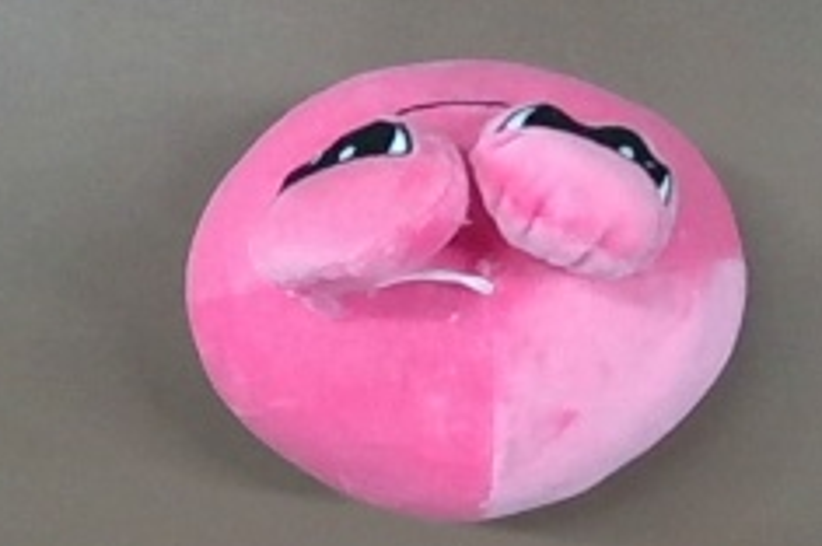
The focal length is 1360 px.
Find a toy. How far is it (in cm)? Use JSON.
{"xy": [470, 271], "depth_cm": 39.0}
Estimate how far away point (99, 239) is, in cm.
53.7
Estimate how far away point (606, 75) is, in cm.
52.1
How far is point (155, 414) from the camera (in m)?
0.545
